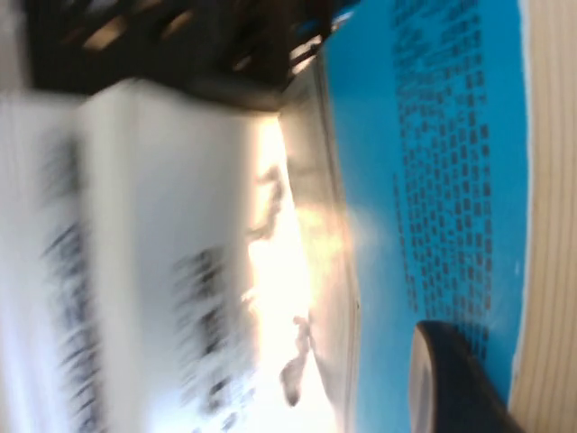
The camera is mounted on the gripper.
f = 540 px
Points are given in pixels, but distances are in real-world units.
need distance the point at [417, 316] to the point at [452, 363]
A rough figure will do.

9 cm

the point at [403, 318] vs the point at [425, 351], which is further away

the point at [403, 318]

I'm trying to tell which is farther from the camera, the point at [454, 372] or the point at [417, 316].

the point at [417, 316]

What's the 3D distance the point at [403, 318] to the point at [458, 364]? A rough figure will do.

10 cm

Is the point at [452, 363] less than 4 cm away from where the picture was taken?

no

